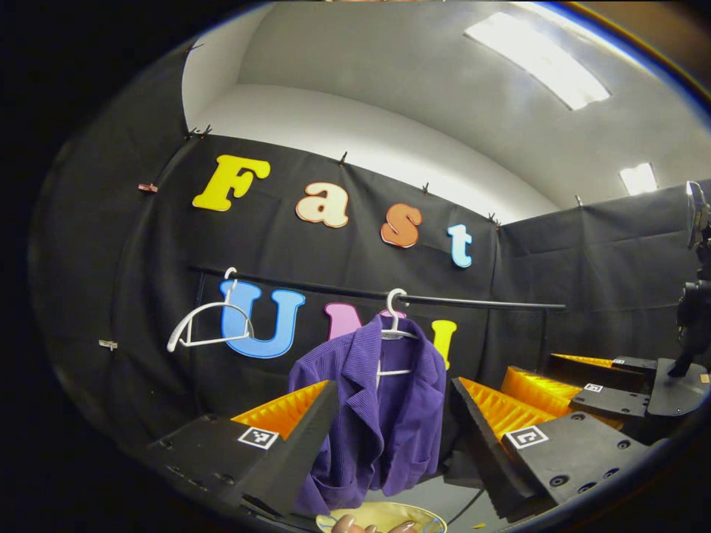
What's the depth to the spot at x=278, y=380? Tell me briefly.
About 72.9 cm from the camera.
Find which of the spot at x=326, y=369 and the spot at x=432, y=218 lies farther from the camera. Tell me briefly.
the spot at x=432, y=218
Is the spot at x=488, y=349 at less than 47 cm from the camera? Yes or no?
No
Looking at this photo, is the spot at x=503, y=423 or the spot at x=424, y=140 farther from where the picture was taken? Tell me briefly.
The spot at x=424, y=140 is the farther one.
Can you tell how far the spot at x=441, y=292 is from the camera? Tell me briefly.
It's 106.8 cm away.
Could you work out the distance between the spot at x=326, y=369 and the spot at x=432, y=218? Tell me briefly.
Roughly 107.7 cm in a straight line.
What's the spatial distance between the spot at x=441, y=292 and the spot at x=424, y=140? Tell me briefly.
They're about 173.7 cm apart.
